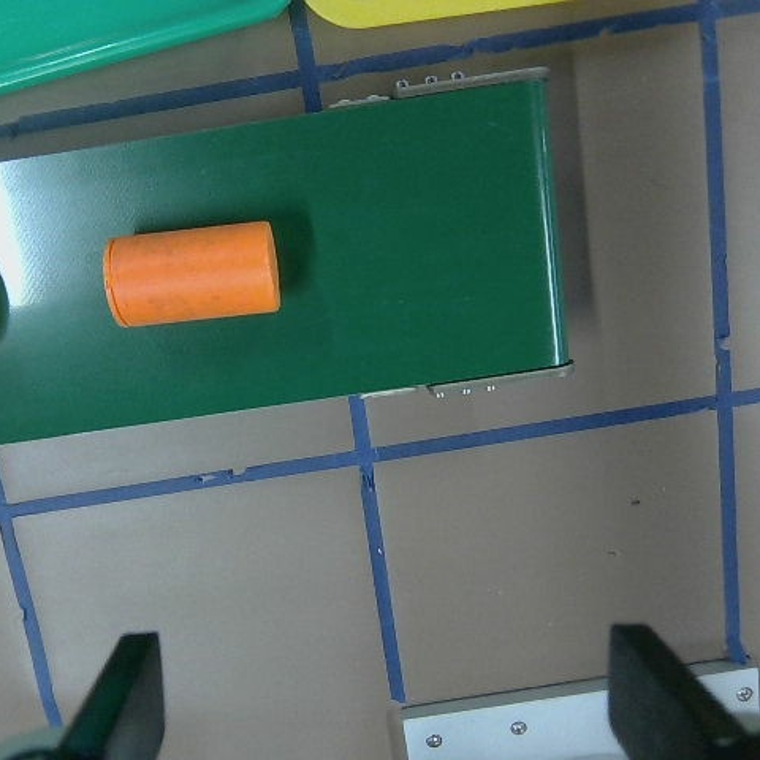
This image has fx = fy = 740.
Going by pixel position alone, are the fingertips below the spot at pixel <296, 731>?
No.
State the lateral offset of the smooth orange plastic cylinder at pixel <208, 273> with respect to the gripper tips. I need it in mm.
Left by 70 mm.
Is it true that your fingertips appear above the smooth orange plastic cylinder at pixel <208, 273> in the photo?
No.
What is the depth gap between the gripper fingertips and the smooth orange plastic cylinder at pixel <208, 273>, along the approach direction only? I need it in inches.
Around 8.2 in.
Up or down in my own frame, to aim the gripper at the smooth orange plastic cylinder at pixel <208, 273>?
Up.
